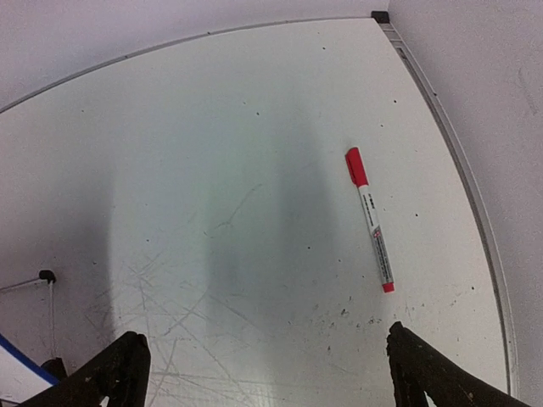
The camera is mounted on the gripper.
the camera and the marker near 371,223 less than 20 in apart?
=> Yes
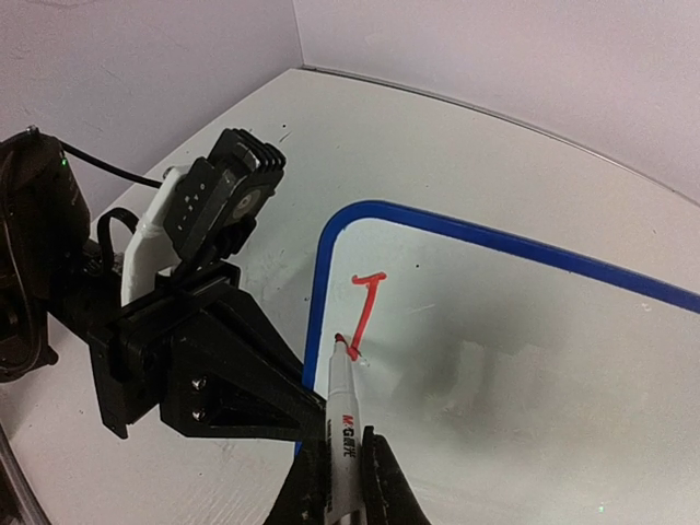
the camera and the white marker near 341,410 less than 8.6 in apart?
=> Yes
